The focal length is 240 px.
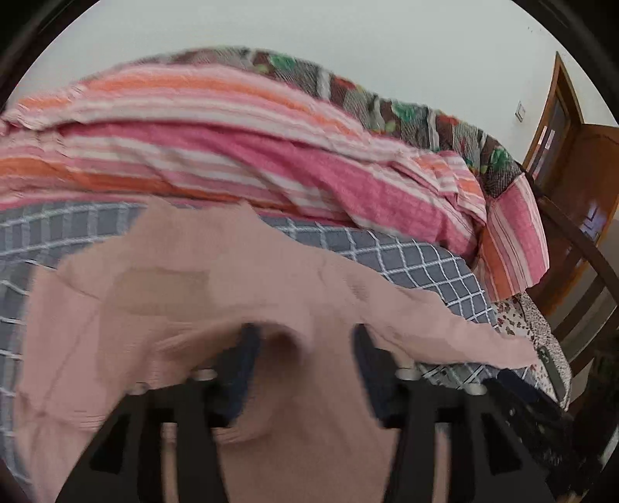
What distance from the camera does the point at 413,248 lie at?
0.373 m

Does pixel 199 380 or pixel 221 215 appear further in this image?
pixel 221 215

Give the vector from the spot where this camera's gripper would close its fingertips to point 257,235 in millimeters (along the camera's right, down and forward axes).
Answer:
(-56, -73, 140)

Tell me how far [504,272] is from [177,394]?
0.547 metres

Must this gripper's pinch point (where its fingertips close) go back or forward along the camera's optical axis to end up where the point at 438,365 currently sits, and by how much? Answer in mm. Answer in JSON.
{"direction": "forward", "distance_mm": 92}

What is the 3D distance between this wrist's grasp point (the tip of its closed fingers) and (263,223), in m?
0.186

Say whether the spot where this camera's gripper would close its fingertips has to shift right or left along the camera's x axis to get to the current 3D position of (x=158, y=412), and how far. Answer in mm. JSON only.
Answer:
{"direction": "left", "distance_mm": 47}

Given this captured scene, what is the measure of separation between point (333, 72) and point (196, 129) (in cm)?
36.2

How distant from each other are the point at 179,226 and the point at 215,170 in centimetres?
10.6

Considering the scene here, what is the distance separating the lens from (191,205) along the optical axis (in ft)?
0.939

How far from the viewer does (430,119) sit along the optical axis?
422 millimetres

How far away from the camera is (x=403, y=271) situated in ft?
1.125

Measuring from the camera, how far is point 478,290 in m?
0.369

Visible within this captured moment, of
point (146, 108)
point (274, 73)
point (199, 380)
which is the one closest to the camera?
point (199, 380)

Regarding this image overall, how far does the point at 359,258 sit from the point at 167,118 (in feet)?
1.112

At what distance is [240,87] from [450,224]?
0.459 metres

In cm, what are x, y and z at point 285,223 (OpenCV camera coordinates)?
(-2.7, -6.1, 31.5)

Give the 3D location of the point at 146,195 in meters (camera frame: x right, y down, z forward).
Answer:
(-0.213, -0.098, 0.256)

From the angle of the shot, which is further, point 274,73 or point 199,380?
point 274,73

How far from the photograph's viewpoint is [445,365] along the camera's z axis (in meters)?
0.225

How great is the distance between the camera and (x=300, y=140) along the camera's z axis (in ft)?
0.983

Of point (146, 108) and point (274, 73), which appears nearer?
point (146, 108)

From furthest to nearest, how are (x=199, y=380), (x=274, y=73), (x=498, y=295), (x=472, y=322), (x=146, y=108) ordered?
(x=498, y=295) > (x=274, y=73) > (x=472, y=322) > (x=146, y=108) > (x=199, y=380)

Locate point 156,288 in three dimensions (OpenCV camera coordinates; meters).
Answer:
(-0.138, 0.019, 0.190)

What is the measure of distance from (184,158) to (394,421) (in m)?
0.351

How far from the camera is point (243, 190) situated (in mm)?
321

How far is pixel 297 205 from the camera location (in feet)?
1.142
